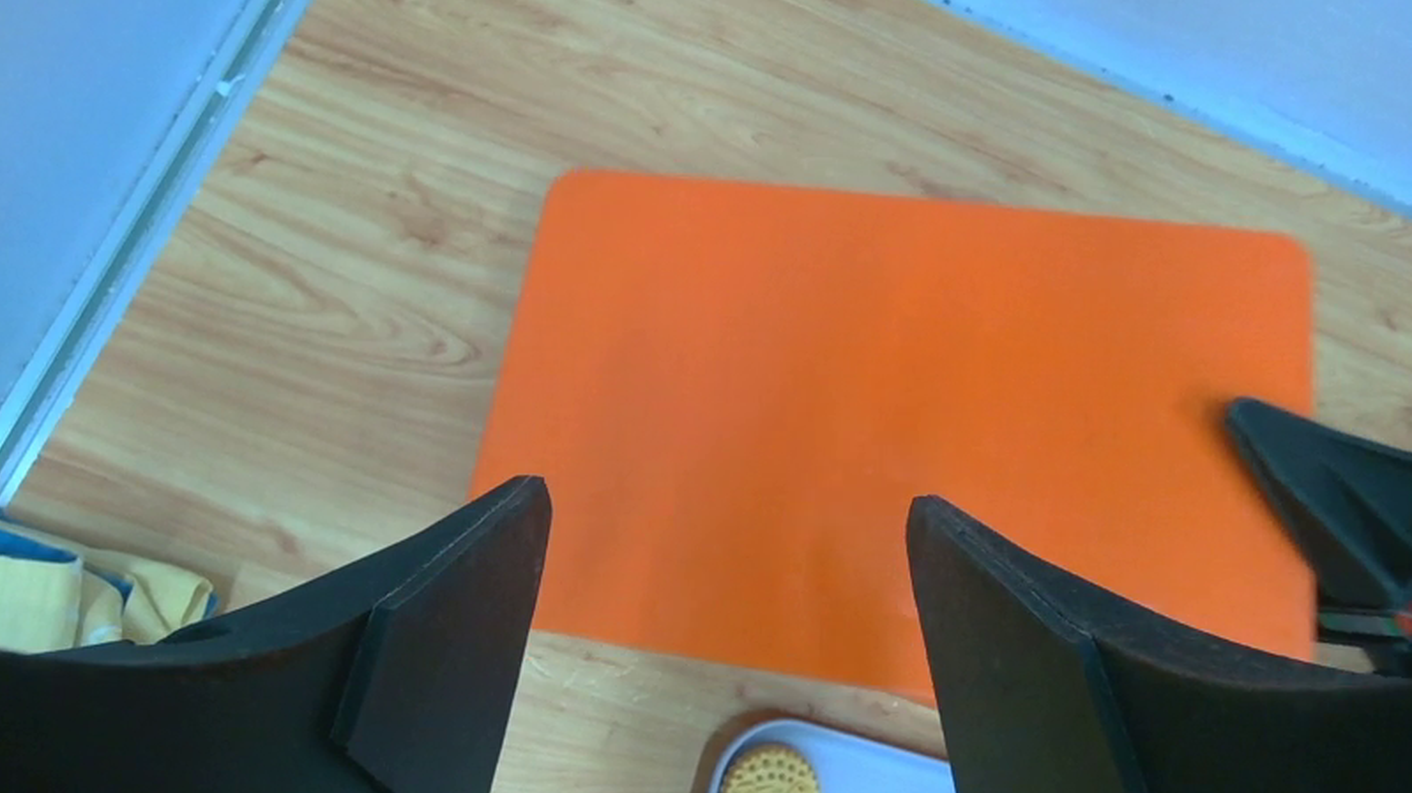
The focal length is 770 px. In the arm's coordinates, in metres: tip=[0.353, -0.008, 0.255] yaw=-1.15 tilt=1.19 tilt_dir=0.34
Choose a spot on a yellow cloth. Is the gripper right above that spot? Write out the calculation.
Yellow cloth: at (46, 606)
Where the gripper would land: (648, 573)
Gap right in the picture ≈ -0.217 m
Gap up in the picture ≈ -0.017 m
Picture right, in the arm's axes = (cos(yaw), sin(yaw)) = (cos(-1.15), sin(-1.15)) = (0.408, -0.913)
Picture up, in the arm's axes = (-sin(yaw), cos(yaw)) = (0.913, 0.408)
Move = gap right × picture right + gap up × picture up = -0.217 × (0.408, -0.913) + (-0.017) × (0.913, 0.408) = (-0.104, 0.191) m
Goal = tip + move = (0.353, -0.008) + (-0.104, 0.191) = (0.249, 0.183) m
Length of the move = √((-0.104)² + 0.191²) = 0.217 m
Lined up (within 0.02 m)? 0.217 ≥ 0.02, so no
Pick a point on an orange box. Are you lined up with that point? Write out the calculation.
Orange box: at (801, 357)
Where the gripper would land: (648, 573)
Gap right in the picture ≈ 0.056 m
Gap up in the picture ≈ 0.086 m
Picture right, in the arm's axes = (cos(yaw), sin(yaw)) = (cos(-1.15), sin(-1.15)) = (0.408, -0.913)
Picture up, in the arm's axes = (-sin(yaw), cos(yaw)) = (0.913, 0.408)
Move = gap right × picture right + gap up × picture up = 0.056 × (0.408, -0.913) + 0.086 × (0.913, 0.408) = (0.101, -0.016) m
Goal = tip + move = (0.353, -0.008) + (0.101, -0.016) = (0.454, -0.024) m
Length of the move = √(0.101² + (-0.016)²) = 0.102 m
Lined up (within 0.02 m)? 0.102 ≥ 0.02, so no
